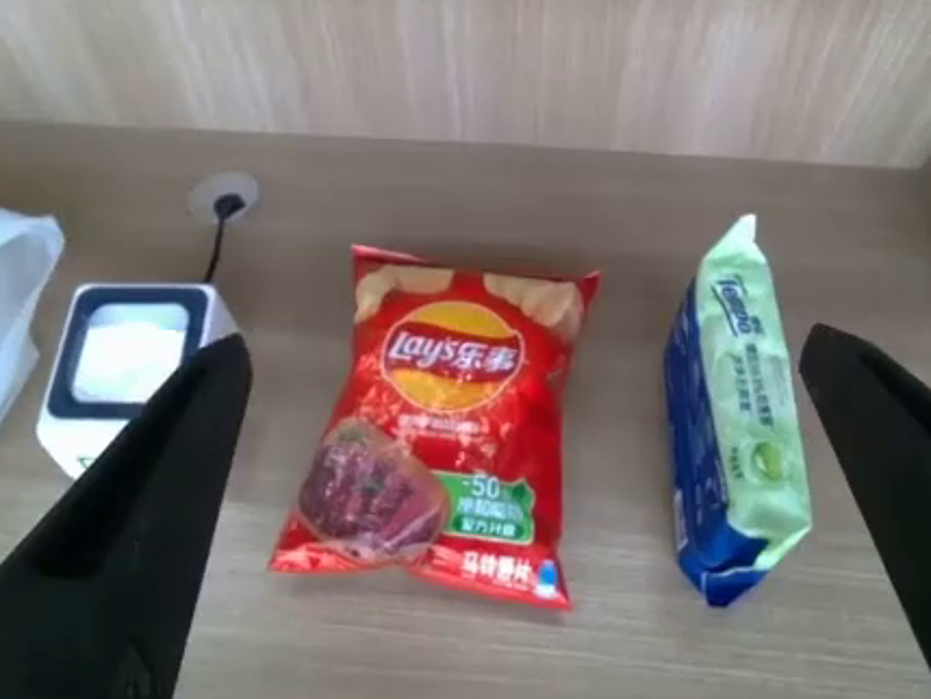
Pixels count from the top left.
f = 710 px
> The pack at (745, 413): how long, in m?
0.206
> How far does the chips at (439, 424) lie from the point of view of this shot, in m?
0.402
